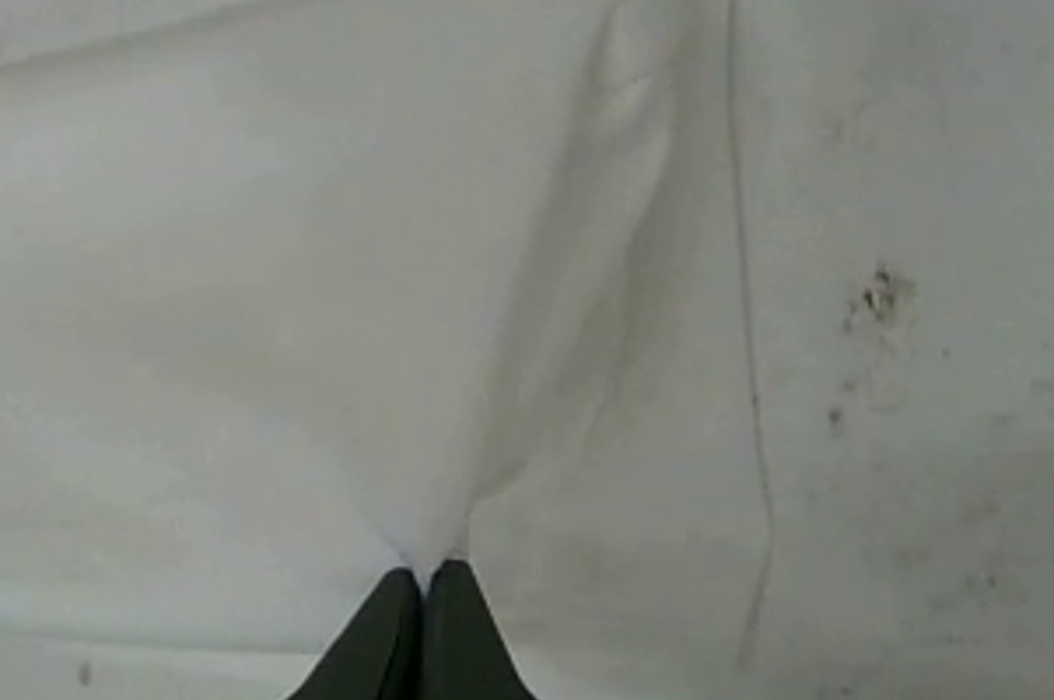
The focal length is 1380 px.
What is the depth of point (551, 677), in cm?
23.2
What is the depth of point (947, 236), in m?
0.187
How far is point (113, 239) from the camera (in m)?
0.279
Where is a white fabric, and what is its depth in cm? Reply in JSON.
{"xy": [155, 337], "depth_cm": 27.3}
